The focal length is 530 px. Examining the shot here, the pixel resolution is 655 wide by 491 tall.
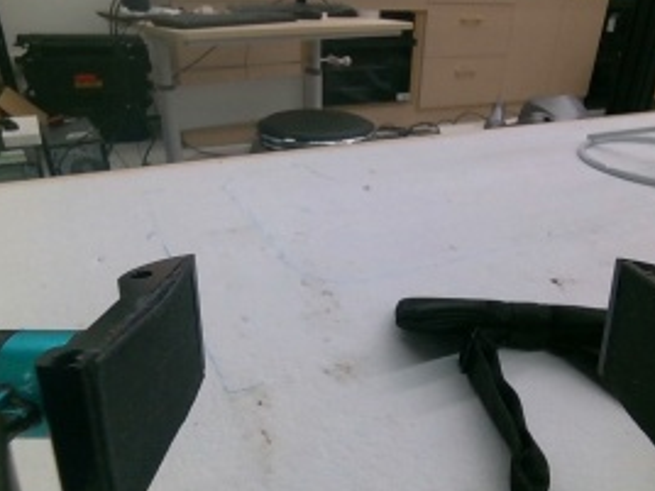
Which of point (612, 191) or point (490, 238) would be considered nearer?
point (490, 238)

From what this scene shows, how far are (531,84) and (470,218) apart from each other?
3268 millimetres

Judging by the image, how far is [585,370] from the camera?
20.1cm

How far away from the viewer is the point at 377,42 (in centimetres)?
273.6

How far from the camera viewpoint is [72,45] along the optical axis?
2354 millimetres

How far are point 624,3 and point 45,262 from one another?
12.477 feet

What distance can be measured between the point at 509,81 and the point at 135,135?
6.988ft

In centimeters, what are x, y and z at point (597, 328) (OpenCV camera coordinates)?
(10.6, 3.2, 20.1)

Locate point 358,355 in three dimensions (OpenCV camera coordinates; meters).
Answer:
(0.012, 0.044, 0.208)

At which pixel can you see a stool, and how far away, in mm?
(304,128), 1355 mm

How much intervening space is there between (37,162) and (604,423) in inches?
55.56

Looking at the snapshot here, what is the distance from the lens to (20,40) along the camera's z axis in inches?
93.38

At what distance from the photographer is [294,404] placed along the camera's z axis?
0.185 metres

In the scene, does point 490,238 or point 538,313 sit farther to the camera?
point 490,238

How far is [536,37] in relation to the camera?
3.082m

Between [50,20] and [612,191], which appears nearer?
[612,191]

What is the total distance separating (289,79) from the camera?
199.0cm

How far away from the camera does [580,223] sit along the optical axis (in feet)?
1.065
